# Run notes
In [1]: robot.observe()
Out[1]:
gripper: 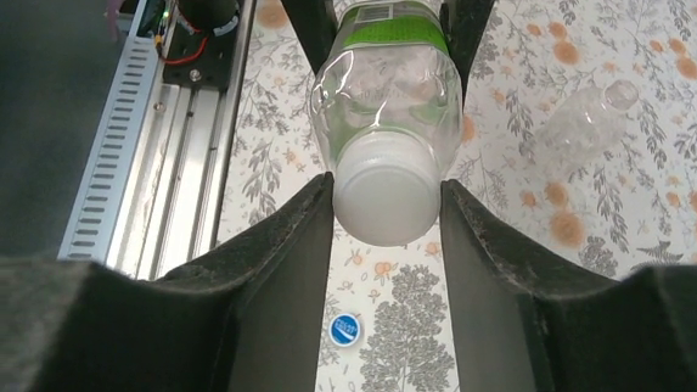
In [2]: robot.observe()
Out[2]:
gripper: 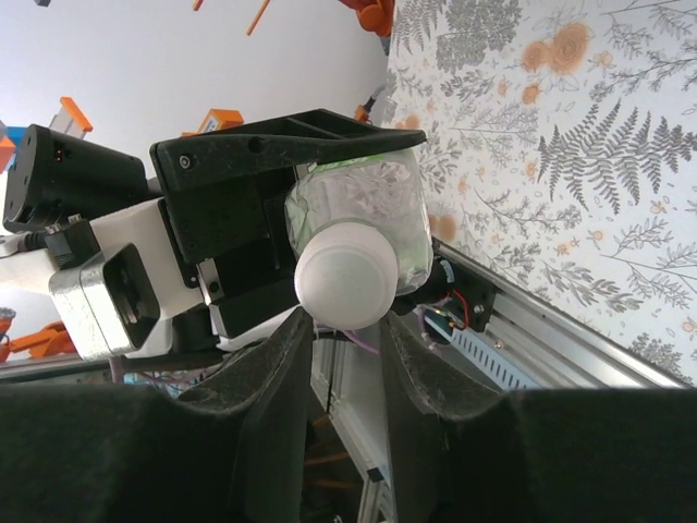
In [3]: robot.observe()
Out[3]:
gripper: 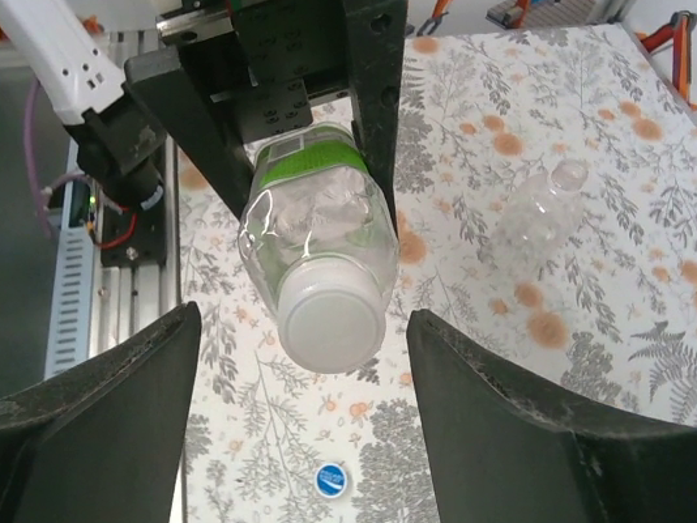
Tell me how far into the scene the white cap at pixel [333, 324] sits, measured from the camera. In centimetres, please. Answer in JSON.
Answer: {"result_cm": 14.7}
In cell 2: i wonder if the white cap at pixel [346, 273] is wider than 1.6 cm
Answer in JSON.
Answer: {"result": true}
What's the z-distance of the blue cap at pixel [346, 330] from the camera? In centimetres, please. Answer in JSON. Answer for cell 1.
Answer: {"result_cm": 43.6}
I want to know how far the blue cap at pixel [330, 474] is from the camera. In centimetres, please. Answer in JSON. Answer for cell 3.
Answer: {"result_cm": 44.9}
